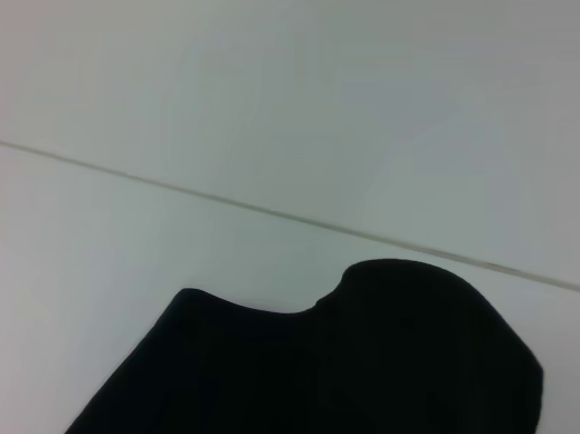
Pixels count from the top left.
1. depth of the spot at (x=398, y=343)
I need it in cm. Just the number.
31.8
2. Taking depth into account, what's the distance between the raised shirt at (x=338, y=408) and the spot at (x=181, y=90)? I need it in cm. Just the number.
30.5
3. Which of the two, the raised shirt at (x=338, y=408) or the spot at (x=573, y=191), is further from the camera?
spot at (x=573, y=191)
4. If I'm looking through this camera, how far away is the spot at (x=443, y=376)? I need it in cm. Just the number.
30.4
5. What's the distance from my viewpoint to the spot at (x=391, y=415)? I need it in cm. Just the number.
29.6
